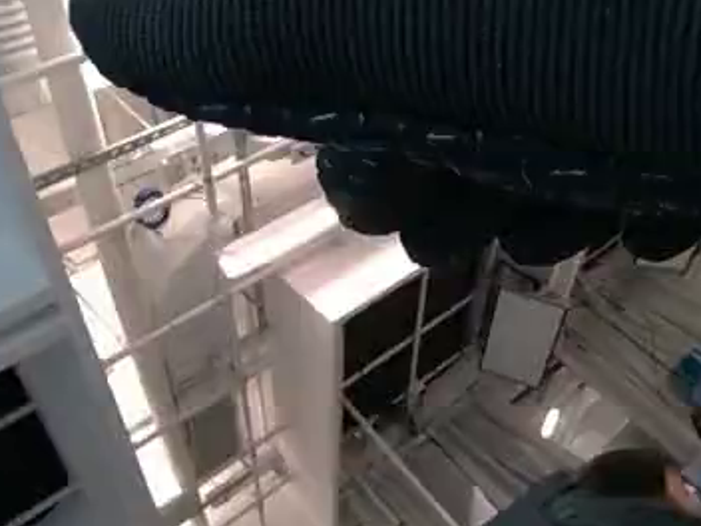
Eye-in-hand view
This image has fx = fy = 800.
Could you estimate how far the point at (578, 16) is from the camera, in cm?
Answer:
6.6 cm.
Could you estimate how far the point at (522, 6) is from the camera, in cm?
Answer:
6.8 cm.
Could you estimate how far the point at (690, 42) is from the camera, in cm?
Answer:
6.2 cm.
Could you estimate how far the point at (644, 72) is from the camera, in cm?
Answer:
6.4 cm.
